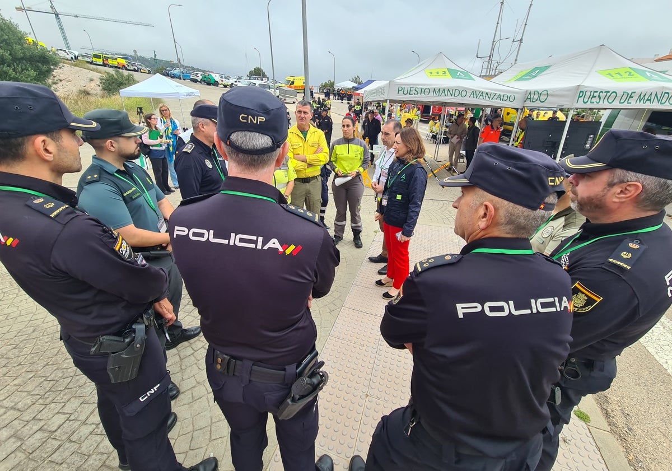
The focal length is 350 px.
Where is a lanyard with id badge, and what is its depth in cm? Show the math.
Position in the image: (147, 199)
Endpoints: (127, 171), (167, 229)
Size in pixels = sqrt((167 - 127)^2 + (229 - 171)^2) = 70 px
True size: about 43.9 cm
Distance from the camera = focal length * true size / size in pixels = 350 * 43.9 / 70 = 219.5 cm
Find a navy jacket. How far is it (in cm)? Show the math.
Position in the image: (483, 343)
Endpoints: (479, 449), (489, 238)
Size in pixels = sqrt((489 - 479)^2 + (449 - 238)^2) = 211 px
True size: about 67.2 cm
Distance from the camera = focal length * true size / size in pixels = 350 * 67.2 / 211 = 111.5 cm
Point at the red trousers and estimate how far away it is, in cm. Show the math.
Position in the image: (396, 256)
Endpoints: (392, 225), (400, 287)
Size in pixels = sqrt((400 - 392)^2 + (287 - 225)^2) = 63 px
True size: about 52.6 cm
Distance from the camera = focal length * true size / size in pixels = 350 * 52.6 / 63 = 292.2 cm
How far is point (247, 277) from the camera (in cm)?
121.5
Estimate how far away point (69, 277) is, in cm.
129.5
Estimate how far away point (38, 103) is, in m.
1.32
